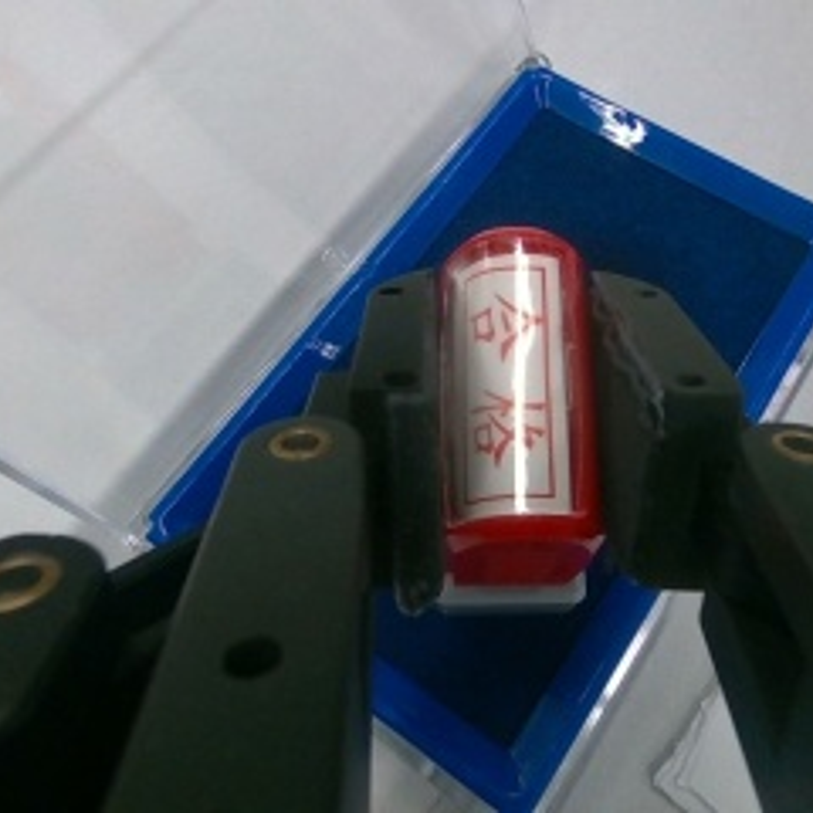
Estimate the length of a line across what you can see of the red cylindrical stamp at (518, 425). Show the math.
True size ≈ 5.2 cm
Endpoints: (510, 228), (526, 583)
Size in the image = √((526 - 510)² + (583 - 228)²) = 355 px
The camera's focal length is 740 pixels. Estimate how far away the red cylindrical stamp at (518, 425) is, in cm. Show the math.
Depth = focal length · true size / size in the image = 740 · 5.2 / 355 = 10.8 cm
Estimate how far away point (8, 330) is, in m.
0.165
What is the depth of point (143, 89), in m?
0.189
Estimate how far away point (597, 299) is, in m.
0.108
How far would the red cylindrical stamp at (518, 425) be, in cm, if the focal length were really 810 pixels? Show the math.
Depth = focal length · true size / size in the image = 810 · 5.2 / 355 = 11.9 cm
